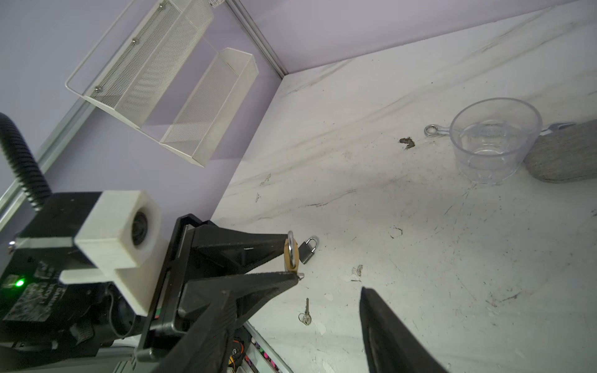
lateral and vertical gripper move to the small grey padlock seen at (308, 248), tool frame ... right: 0.031 m and down: 0.218 m
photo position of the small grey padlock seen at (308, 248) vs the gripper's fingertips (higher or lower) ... higher
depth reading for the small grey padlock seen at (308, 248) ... 0.424 m
